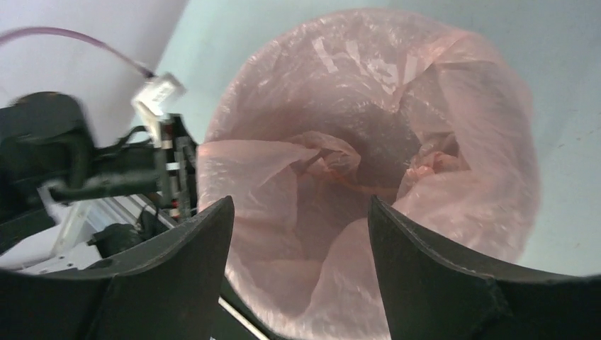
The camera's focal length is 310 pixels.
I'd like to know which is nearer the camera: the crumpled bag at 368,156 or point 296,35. I'd say point 296,35.
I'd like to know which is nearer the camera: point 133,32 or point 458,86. I'd say point 458,86.
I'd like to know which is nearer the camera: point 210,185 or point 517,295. I'd say point 517,295.
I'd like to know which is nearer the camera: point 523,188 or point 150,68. I'd say point 523,188.
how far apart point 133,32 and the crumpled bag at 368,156 Approximately 605 millimeters.
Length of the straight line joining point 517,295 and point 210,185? I'd say 241 millimeters.
